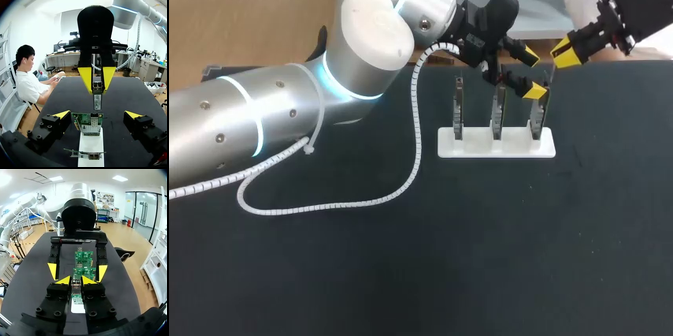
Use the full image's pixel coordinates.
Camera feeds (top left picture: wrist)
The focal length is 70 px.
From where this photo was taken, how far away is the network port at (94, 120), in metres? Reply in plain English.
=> The distance between the lens and the network port at (94, 120) is 0.141 m.
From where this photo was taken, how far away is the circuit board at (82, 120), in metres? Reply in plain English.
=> The distance between the lens and the circuit board at (82, 120) is 0.151 m.
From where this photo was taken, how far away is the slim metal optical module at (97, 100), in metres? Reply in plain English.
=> The distance between the lens and the slim metal optical module at (97, 100) is 0.134 m.
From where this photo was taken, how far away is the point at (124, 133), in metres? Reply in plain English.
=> The distance between the lens and the point at (124, 133) is 0.193 m.
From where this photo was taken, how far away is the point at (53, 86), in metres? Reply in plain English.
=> The distance between the lens and the point at (53, 86) is 0.947 m.
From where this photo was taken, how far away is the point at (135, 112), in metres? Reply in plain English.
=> The distance between the lens and the point at (135, 112) is 0.261 m.
